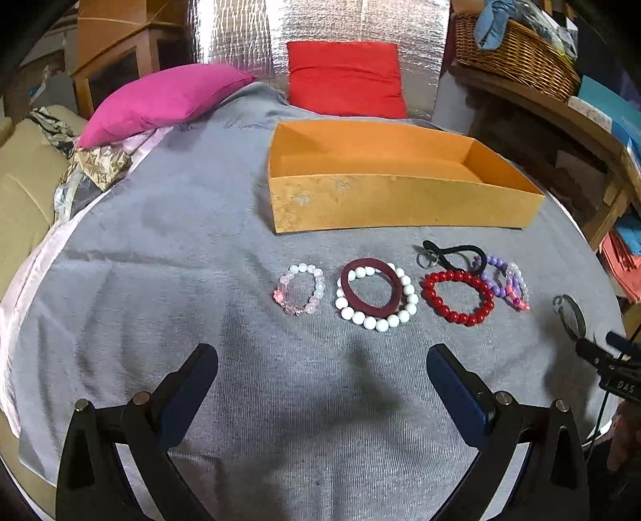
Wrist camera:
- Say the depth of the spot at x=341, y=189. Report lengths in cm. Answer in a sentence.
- The camera is separated from the spot at x=341, y=189 by 20.8cm.
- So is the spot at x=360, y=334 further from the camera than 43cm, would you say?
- No
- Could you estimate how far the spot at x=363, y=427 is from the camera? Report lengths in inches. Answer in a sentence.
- Looking through the camera, the spot at x=363, y=427 is about 5.2in away.
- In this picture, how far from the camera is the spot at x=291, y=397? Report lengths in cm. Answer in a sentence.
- Looking through the camera, the spot at x=291, y=397 is about 14.4cm away.
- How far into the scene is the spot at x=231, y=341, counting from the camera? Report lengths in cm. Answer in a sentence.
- Along the camera's viewing axis, the spot at x=231, y=341 is 16.7cm out.
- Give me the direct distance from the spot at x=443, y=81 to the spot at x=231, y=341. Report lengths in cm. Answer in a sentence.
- As the crow flies, the spot at x=443, y=81 to the spot at x=231, y=341 is 118.4cm.
